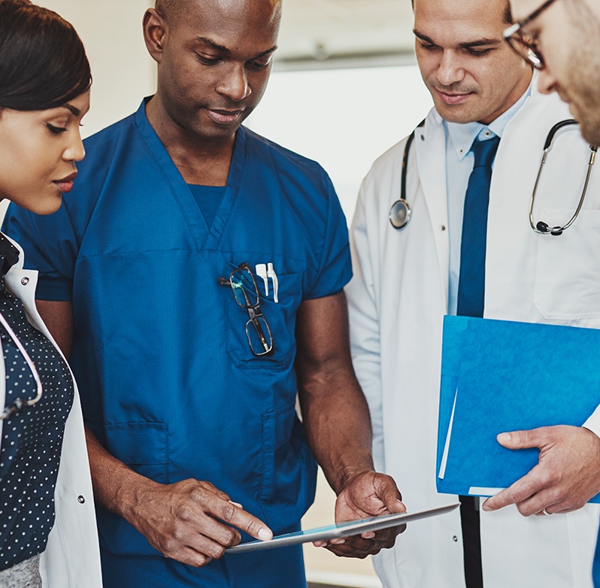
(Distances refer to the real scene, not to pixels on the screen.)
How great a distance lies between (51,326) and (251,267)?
39 centimetres

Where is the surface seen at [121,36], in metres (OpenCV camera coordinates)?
(-0.67, -0.97, 2.99)

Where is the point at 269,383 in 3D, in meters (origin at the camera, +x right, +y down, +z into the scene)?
(-0.06, 0.17, 1.54)

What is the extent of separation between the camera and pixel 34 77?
3.79ft

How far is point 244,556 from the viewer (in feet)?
4.99

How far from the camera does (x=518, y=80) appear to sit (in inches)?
67.7

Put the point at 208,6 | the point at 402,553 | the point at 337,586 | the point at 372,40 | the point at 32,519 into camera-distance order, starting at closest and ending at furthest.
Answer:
1. the point at 32,519
2. the point at 208,6
3. the point at 402,553
4. the point at 337,586
5. the point at 372,40

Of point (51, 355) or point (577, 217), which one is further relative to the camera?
point (577, 217)

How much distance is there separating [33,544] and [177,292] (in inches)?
19.7

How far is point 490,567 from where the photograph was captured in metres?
1.65

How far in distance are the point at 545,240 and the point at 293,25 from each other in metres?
3.07

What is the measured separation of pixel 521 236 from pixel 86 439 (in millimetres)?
966

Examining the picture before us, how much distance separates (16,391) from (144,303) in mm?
380

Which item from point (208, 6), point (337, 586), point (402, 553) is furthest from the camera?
point (337, 586)

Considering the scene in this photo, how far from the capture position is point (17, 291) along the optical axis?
4.30 feet

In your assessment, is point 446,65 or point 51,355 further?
point 446,65

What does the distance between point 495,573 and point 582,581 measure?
0.17 metres

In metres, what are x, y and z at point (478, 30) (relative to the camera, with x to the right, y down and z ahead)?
(0.36, -0.52, 1.58)

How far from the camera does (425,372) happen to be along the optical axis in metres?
1.74

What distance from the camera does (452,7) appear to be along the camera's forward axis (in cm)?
158

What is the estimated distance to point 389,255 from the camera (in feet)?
5.94

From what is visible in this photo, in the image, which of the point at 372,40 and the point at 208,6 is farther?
the point at 372,40

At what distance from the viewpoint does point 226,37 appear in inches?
56.2
